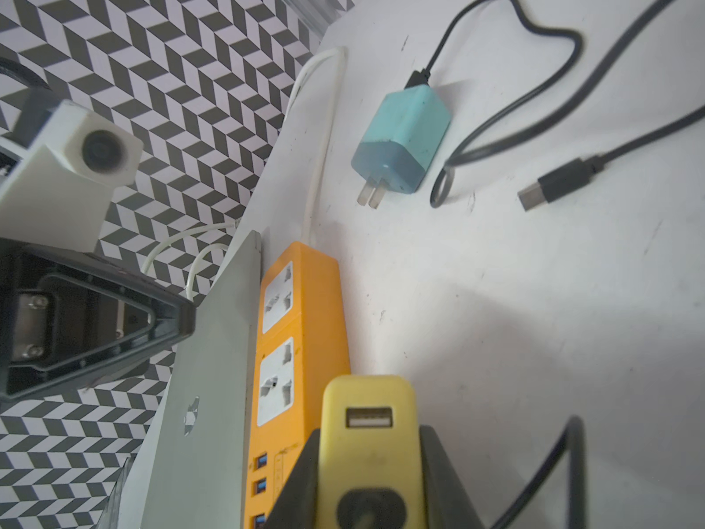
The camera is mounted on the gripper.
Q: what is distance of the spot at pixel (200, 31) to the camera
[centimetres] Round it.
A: 39
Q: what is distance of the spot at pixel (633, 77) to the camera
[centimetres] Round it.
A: 11
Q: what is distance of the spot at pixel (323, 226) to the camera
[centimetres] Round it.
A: 22
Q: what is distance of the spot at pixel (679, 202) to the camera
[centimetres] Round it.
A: 9
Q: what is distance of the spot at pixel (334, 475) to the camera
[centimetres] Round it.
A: 7
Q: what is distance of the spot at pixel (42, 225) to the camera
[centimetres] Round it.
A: 15
